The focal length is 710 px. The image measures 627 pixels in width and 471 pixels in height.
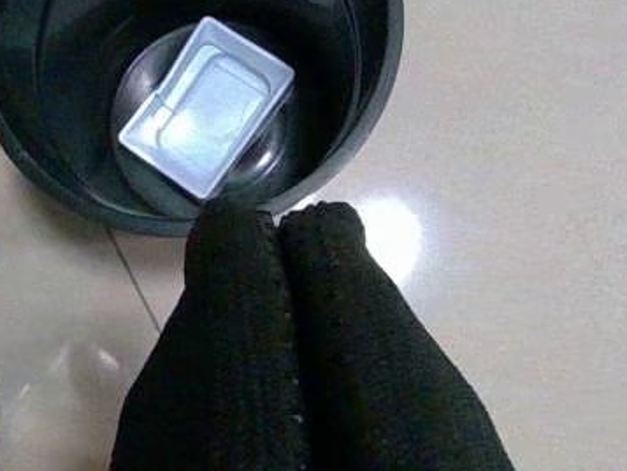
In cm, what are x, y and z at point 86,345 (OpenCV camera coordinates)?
(-20.8, 10.1, 63.7)

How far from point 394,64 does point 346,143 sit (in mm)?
55

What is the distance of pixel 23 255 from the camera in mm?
639

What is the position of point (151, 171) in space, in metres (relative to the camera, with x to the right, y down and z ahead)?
(-0.150, -0.059, 0.639)

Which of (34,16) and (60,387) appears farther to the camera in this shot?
(60,387)

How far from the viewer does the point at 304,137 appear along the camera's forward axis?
643mm

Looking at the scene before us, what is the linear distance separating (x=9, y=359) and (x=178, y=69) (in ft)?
1.015

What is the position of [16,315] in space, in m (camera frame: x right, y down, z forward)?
(-0.275, 0.075, 0.636)

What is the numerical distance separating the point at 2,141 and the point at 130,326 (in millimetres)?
285

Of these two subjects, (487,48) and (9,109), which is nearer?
(9,109)

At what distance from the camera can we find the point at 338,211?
91 millimetres

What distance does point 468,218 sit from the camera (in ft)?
2.187

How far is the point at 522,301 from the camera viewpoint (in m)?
0.666

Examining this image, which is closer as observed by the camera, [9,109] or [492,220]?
[9,109]

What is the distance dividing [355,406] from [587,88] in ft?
2.246

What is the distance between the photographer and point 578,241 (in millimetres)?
674

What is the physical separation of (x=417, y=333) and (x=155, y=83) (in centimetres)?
61.8

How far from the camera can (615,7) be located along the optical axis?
2.258 feet

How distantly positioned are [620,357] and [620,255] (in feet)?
0.293

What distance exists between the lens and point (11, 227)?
25.20 inches

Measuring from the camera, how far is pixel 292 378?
0.212 feet
